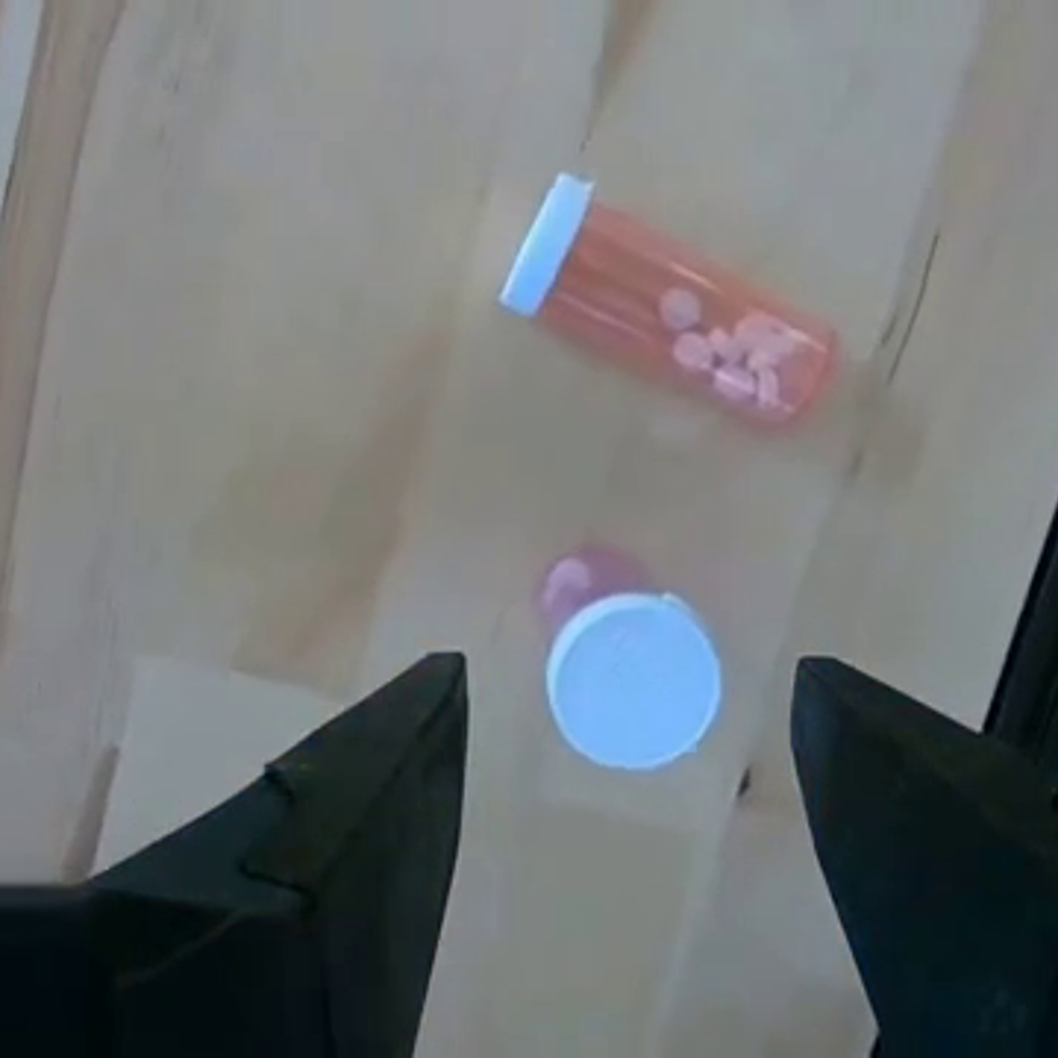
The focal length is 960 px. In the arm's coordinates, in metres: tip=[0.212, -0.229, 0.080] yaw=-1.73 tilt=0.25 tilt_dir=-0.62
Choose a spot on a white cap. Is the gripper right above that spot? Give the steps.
White cap: pixel (636, 686)
Where the gripper would land: (593, 620)
Gap right in the image: about 0.007 m
Gap up in the image: about -0.011 m
Image right, in the arm's axes = (cos(yaw), sin(yaw)) = (cos(-1.73), sin(-1.73)) = (-0.159, -0.987)
Image up, in the arm's axes = (-sin(yaw), cos(yaw)) = (0.987, -0.159)
Move = gap right * image right + gap up * image up = 0.007 * (-0.159, -0.987) + (-0.011) * (0.987, -0.159) = (-0.012, -0.005) m
New position = tip + move = (0.212, -0.229) + (-0.012, -0.005) = (0.200, -0.234) m
Length of the move = sqrt((-0.012)^2 + (-0.005)^2) = 0.013 m
Lined up (within 0.02 m)? 0.013 < 0.02, so yes
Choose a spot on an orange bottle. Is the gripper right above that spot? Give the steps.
Orange bottle: pixel (609, 283)
Where the gripper would land: (593, 620)
Gap right in the image: about 0.012 m
Gap up in the image: about 0.061 m
Image right, in the arm's axes = (cos(yaw), sin(yaw)) = (cos(-1.73), sin(-1.73)) = (-0.159, -0.987)
Image up, in the arm's axes = (-sin(yaw), cos(yaw)) = (0.987, -0.159)
Move = gap right * image right + gap up * image up = 0.012 * (-0.159, -0.987) + 0.061 * (0.987, -0.159) = (0.058, -0.022) m
New position = tip + move = (0.212, -0.229) + (0.058, -0.022) = (0.270, -0.251) m
Length of the move = sqrt(0.058^2 + (-0.022)^2) = 0.062 m
Lined up (within 0.02 m)? 0.062 >= 0.02, so no
